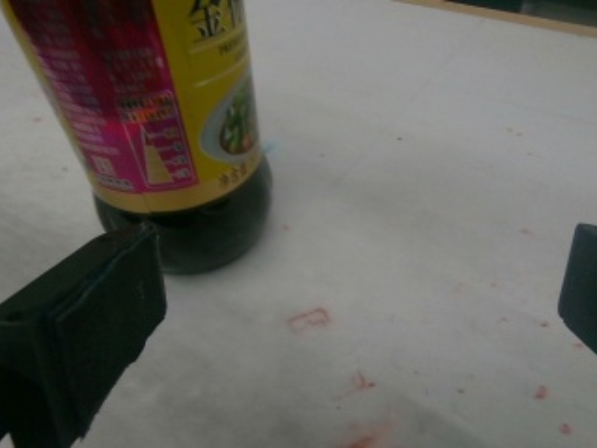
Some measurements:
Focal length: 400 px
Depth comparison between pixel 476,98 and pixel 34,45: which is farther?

pixel 476,98

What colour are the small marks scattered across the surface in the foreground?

Reddish

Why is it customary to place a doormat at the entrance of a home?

A doormat allows people to wipe dirt and moisture from their shoes before they enter.

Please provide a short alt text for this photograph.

Labelled bottle standing on a flat surface

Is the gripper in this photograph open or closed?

The gripper is open.

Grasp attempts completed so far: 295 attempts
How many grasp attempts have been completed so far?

A total of 295 grasp attempts have been completed so far.

